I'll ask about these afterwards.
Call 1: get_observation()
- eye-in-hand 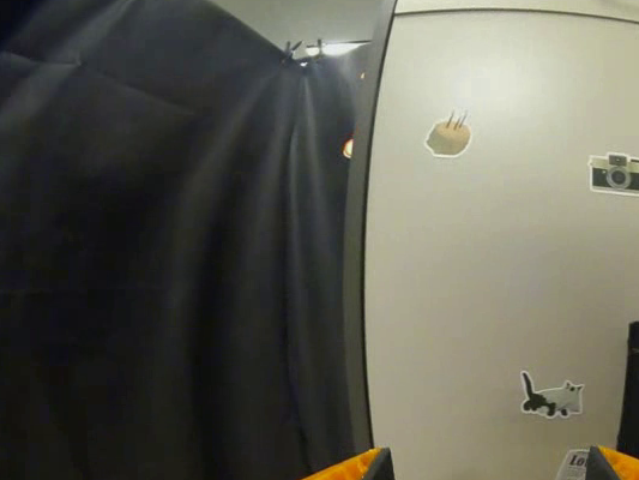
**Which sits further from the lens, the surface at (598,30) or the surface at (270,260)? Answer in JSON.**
{"result": "surface at (270,260)"}

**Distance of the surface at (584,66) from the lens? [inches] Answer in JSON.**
{"result_in": 9.5}

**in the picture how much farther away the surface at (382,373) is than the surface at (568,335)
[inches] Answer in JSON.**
{"result_in": 2.2}

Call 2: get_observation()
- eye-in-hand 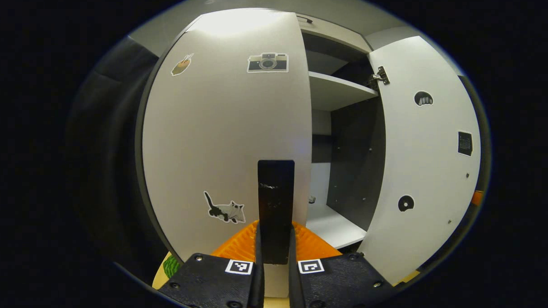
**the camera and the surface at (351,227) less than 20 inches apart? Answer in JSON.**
{"result": true}

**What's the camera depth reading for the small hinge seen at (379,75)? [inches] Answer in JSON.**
{"result_in": 9.4}

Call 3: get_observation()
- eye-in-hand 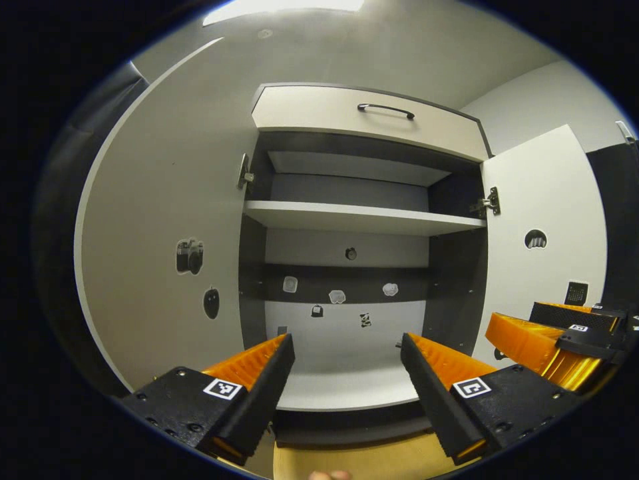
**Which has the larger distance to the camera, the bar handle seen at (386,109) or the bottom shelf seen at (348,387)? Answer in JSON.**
{"result": "bottom shelf"}

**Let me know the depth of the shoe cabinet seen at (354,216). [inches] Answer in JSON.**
{"result_in": 14.5}

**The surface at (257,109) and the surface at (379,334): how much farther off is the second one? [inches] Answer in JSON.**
{"result_in": 8.8}

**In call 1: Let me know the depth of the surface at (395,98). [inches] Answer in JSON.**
{"result_in": 12.0}

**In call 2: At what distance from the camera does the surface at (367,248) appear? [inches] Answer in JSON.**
{"result_in": 10.1}

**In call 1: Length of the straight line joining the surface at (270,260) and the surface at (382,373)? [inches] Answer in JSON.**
{"result_in": 27.0}

